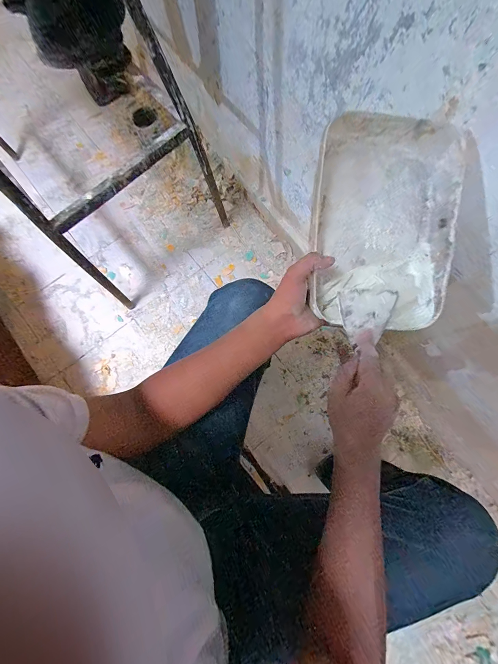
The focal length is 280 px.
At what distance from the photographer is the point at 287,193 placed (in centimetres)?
84.8

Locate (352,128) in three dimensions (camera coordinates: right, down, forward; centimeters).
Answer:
(13.9, -27.3, 37.8)

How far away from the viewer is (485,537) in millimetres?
391

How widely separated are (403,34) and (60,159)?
142.6 cm

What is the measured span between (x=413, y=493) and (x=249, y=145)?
1027mm

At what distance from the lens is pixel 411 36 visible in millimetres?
375

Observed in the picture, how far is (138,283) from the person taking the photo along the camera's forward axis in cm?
106.9

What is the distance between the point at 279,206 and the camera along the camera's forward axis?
93.8 centimetres

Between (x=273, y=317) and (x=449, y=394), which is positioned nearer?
(x=273, y=317)

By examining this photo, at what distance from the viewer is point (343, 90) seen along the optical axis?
50.6cm

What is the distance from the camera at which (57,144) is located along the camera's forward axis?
4.130 feet

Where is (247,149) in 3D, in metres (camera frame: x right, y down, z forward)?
(-0.004, -0.616, 0.949)

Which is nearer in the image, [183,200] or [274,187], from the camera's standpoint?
[274,187]

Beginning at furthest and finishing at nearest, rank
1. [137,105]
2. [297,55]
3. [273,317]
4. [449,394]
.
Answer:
[137,105], [449,394], [297,55], [273,317]

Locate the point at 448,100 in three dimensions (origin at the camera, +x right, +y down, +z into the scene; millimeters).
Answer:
(269, -313, 379)

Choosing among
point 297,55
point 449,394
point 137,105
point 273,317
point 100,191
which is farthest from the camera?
point 137,105

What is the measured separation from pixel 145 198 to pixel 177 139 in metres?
0.572

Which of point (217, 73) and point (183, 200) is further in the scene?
point (183, 200)

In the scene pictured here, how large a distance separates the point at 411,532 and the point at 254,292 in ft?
1.383

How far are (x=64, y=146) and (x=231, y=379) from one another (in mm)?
1485

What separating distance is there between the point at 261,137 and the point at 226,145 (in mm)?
299

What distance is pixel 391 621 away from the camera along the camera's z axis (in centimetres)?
38.7

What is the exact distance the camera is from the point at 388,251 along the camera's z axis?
41.9 cm
